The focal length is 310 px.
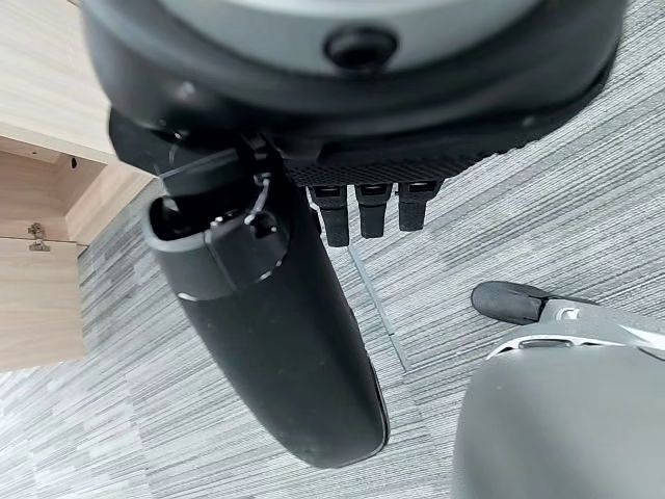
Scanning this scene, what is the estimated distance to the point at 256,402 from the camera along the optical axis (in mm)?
82

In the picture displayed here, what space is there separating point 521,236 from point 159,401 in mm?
1121

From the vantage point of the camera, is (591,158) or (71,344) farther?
(71,344)

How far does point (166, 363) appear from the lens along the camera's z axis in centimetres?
100.1

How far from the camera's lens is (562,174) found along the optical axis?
0.515 metres

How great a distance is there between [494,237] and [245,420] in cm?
74.6

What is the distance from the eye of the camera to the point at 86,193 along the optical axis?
105.8 centimetres

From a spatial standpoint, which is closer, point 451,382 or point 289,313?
point 289,313

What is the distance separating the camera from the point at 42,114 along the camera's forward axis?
0.362 meters

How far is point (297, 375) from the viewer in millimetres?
78

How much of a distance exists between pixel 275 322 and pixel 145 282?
1163 millimetres

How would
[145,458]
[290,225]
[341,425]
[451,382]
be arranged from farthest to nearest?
[145,458] → [451,382] → [341,425] → [290,225]

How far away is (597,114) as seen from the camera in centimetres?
49.6

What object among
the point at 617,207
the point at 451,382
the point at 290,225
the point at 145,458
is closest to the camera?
the point at 290,225

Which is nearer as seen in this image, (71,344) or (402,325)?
(402,325)

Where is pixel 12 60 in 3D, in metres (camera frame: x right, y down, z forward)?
(-0.390, -0.245, 0.376)

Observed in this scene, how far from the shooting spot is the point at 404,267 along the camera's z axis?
2.090 feet

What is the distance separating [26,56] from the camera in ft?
1.298

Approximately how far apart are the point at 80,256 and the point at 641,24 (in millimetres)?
1670

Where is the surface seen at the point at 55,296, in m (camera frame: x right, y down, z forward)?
(-0.917, 0.122, 1.047)

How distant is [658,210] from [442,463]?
55.2 cm

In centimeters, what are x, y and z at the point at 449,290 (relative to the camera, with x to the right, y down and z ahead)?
(22.4, 5.8, 59.5)

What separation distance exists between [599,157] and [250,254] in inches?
25.03
